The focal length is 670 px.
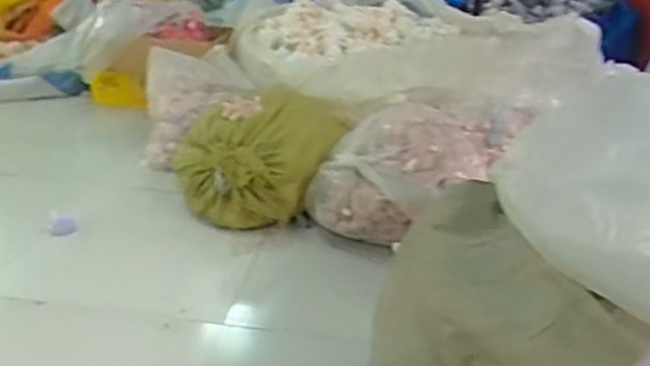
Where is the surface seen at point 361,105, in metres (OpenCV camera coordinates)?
(0.114, -0.239, 2.088)

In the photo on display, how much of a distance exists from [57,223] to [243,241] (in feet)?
1.56

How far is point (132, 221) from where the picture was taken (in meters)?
1.77

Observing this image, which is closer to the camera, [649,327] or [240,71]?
[649,327]

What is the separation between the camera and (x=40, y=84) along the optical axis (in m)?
2.46

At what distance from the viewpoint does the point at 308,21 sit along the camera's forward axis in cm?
220.7

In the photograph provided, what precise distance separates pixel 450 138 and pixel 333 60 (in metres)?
0.52

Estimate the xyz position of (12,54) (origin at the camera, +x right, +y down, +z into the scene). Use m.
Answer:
(-1.172, -0.483, 2.531)

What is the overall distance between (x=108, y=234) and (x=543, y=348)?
1259mm

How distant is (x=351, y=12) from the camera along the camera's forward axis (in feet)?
7.54

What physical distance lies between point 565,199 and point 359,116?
4.437 ft

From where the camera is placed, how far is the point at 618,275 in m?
0.74

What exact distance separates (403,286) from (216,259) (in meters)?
0.85

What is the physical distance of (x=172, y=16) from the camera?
7.911 ft

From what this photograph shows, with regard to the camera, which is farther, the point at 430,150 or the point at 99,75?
the point at 99,75

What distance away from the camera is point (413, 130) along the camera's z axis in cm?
164.5

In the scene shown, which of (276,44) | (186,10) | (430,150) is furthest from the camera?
(186,10)

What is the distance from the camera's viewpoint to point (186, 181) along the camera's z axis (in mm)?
1807

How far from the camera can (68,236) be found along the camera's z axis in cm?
173.2

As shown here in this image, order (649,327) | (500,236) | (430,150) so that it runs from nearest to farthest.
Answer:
1. (649,327)
2. (500,236)
3. (430,150)

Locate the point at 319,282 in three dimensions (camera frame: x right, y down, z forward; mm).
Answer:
(-15, 262, 1779)

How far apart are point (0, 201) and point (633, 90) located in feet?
4.72

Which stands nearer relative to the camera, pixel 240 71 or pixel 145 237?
pixel 145 237
